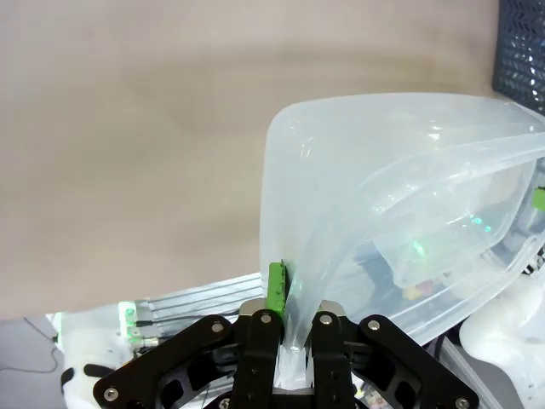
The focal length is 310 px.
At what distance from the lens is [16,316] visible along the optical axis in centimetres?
32.6

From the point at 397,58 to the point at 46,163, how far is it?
416mm

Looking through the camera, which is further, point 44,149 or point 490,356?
point 490,356

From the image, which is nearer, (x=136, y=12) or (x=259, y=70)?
(x=136, y=12)

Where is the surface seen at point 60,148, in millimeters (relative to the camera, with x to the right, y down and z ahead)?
(-210, -60, 252)

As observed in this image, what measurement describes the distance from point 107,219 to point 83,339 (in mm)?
279

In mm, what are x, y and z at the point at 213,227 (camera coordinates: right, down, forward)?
(-72, 22, 371)

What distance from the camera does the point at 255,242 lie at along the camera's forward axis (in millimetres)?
409

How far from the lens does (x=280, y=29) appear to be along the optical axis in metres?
0.269

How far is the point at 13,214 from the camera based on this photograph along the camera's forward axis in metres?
0.260

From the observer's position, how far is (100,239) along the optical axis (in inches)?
12.63

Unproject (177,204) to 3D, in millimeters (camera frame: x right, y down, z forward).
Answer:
(-107, -4, 336)

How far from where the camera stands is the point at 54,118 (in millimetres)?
234

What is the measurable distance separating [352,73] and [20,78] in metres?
0.351

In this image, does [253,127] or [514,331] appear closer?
[253,127]

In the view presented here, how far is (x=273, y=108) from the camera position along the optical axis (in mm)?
316

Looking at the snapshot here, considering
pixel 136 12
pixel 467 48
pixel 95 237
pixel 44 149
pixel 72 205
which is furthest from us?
pixel 467 48

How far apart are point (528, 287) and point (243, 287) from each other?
671mm

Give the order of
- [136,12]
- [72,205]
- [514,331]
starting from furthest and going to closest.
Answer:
[514,331] → [72,205] → [136,12]

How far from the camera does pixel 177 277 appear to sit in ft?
1.292

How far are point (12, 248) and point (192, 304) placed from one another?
1.381 ft

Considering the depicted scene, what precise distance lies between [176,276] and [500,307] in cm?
62.9

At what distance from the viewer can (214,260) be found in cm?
39.9
